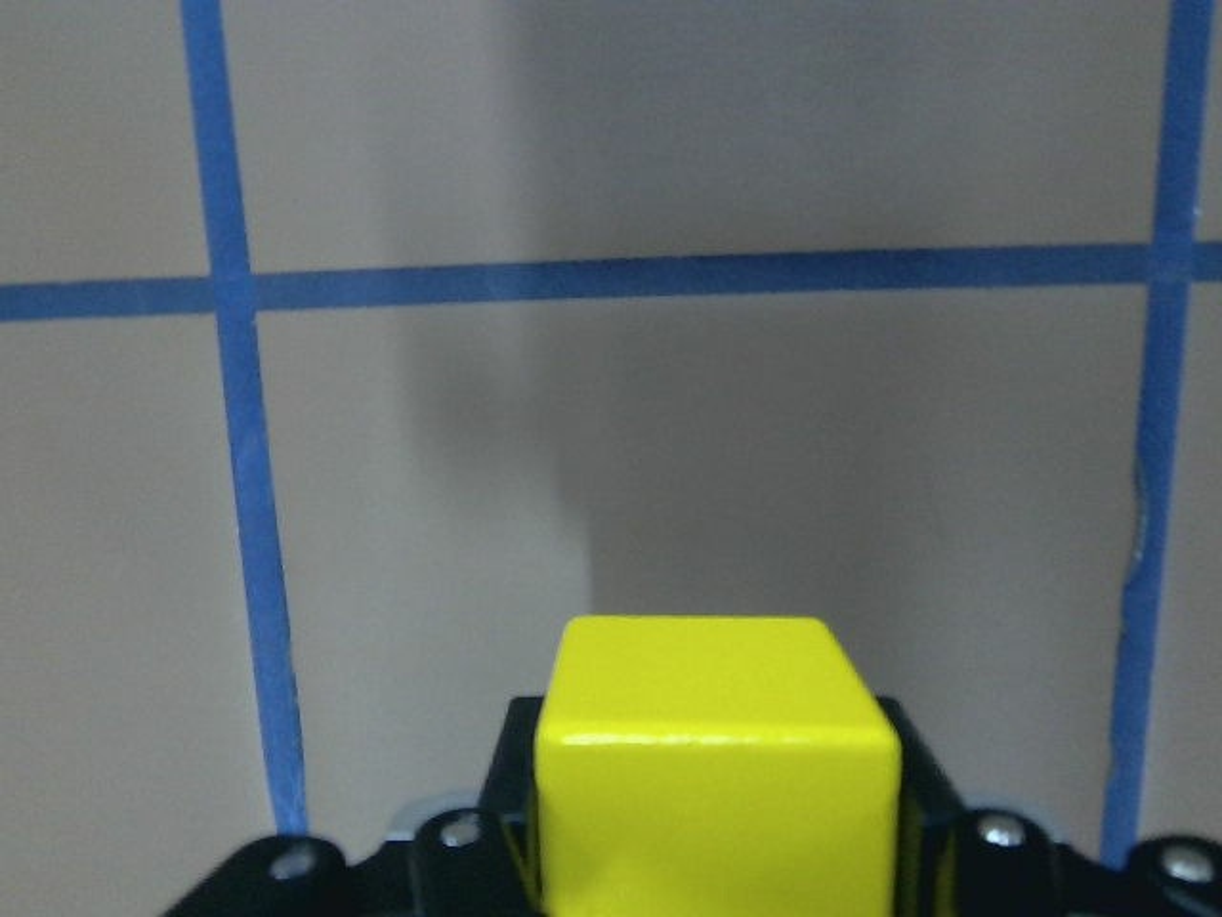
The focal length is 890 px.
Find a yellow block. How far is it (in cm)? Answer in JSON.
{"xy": [718, 753], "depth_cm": 12.7}
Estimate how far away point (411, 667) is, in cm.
25.6
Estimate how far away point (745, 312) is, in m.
0.231
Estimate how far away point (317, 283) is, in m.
0.236
